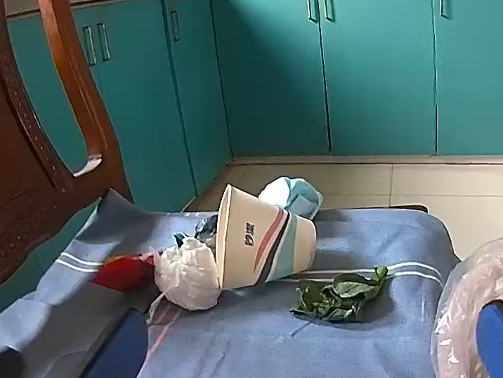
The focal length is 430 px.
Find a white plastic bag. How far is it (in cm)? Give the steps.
Pixel: (186, 279)
Endpoints: (180, 245), (192, 310)
Apparent span = √((192 - 180)² + (310 - 245)²) = 66 px
Physical span ≈ 6.0 cm
Distance from the camera = focal length × physical span / apparent span = 430 × 6.0 / 66 = 39.1 cm
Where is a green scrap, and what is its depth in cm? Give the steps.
Pixel: (334, 302)
Endpoints: (294, 306), (381, 291)
Apparent span = √((381 - 294)² + (306 - 291)²) = 88 px
Physical span ≈ 7.4 cm
Distance from the camera = focal length × physical span / apparent span = 430 × 7.4 / 88 = 36.2 cm
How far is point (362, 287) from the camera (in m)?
0.350
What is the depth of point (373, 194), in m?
1.503
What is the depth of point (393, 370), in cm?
28.5
